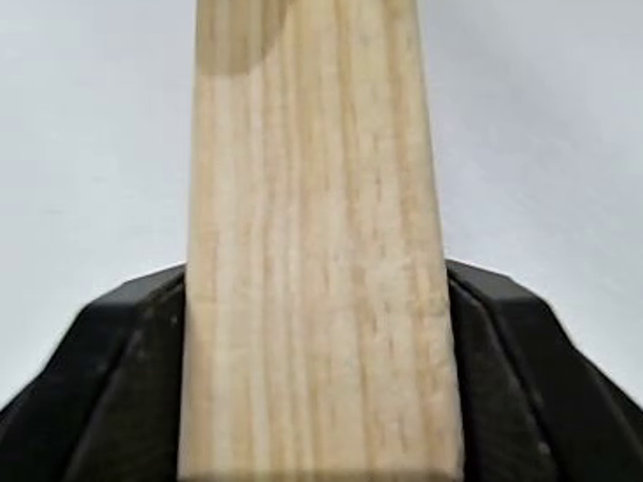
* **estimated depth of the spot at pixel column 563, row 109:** 11.2 centimeters
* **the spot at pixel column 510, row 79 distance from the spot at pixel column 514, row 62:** 0.5 centimeters
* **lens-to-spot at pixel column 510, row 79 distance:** 11.5 centimeters
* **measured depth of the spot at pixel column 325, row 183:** 8.8 centimeters
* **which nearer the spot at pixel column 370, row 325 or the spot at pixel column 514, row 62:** the spot at pixel column 370, row 325
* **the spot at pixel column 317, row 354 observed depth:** 7.7 centimeters
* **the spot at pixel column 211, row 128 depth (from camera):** 9.4 centimeters
